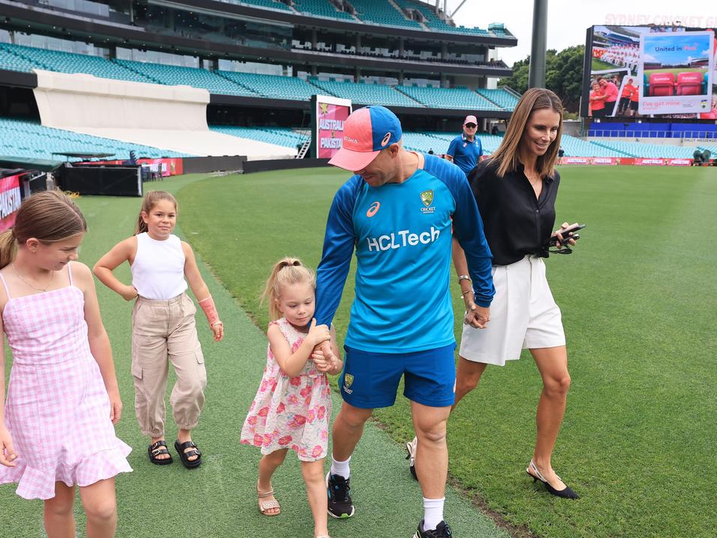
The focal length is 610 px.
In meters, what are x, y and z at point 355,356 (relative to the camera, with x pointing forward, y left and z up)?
(2.96, 0.02, -0.43)

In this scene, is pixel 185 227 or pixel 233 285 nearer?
pixel 233 285

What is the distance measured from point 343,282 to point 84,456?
4.53 ft

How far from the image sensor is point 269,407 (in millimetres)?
3169

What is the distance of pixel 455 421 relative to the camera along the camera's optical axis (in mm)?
4600

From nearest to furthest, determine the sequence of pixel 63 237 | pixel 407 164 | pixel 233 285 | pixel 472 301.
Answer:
pixel 63 237
pixel 407 164
pixel 472 301
pixel 233 285

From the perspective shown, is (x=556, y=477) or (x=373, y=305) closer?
(x=373, y=305)

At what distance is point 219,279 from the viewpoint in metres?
9.44

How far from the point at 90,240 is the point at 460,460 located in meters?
10.6

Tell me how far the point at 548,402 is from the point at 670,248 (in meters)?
10.3

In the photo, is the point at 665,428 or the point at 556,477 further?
the point at 665,428

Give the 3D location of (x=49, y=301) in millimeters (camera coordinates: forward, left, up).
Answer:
(2355, 1239, -130)

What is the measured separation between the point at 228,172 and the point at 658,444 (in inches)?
1406

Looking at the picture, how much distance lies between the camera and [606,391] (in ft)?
17.1

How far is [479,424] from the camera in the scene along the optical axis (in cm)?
455

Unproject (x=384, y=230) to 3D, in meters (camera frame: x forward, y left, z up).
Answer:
(2.81, -0.12, 0.18)

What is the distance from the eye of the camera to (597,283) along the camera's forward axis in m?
9.34

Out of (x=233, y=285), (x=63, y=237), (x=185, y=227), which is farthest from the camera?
(x=185, y=227)

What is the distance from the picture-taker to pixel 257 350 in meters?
6.26

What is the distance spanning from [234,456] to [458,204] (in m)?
2.31

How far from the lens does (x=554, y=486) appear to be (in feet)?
11.9

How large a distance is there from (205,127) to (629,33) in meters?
46.3

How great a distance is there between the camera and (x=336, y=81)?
62.8m
